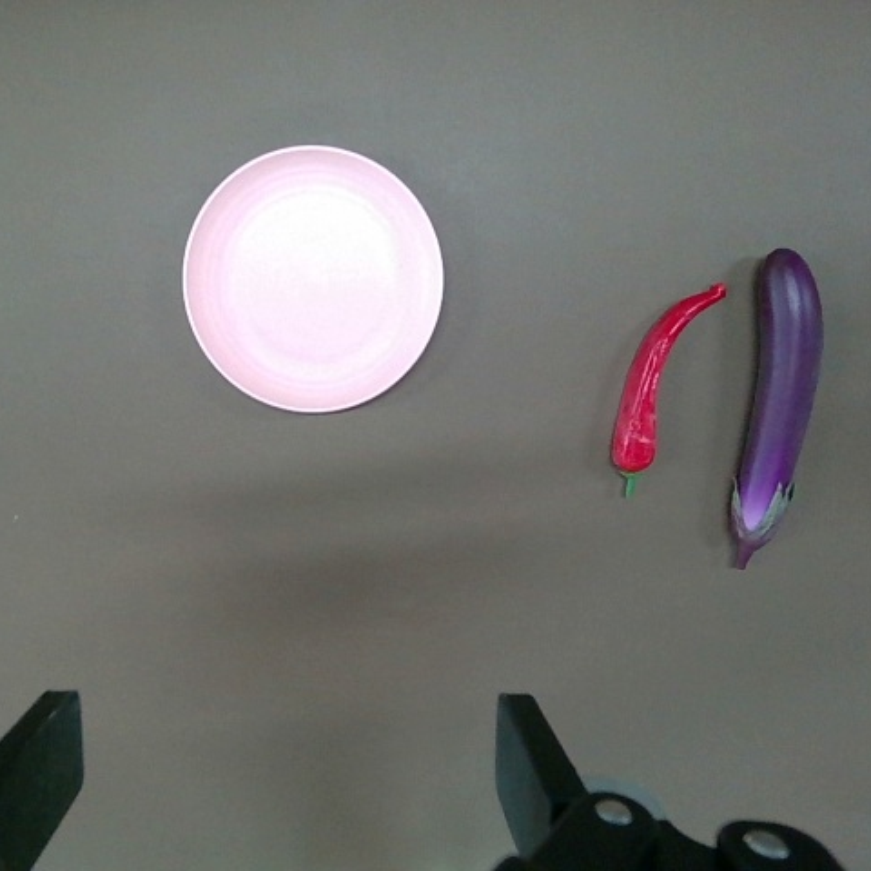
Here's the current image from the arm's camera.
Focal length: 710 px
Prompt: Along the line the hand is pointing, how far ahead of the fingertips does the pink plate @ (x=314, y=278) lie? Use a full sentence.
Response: The remaining forward travel before the fingers are even with the pink plate @ (x=314, y=278) is 39.9 cm.

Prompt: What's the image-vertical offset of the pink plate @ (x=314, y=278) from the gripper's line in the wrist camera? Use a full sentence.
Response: From the hand camera's perspective, the pink plate @ (x=314, y=278) is offset from the gripper centerline by 15.6 cm up.

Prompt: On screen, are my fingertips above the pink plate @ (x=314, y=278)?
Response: No.

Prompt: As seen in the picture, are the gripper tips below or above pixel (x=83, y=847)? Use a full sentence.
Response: The gripper tips appear above pixel (x=83, y=847) in the picture.

